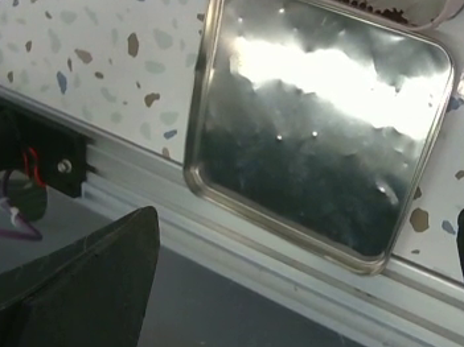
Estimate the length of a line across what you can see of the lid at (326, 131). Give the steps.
Actual size ≈ 18.8 cm
Opposite edges: (196, 85), (423, 166)
Apparent size = √((423 - 196)² + (166 - 85)²) = 241 px
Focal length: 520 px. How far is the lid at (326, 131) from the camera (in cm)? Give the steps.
Depth = focal length · actual size / apparent size = 520 · 18.8 / 241 = 40.6 cm
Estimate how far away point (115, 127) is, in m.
0.48
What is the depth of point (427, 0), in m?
0.32
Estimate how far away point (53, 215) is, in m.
0.55
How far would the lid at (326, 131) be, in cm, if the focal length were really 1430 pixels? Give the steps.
Depth = focal length · actual size / apparent size = 1430 · 18.8 / 241 = 111.6 cm
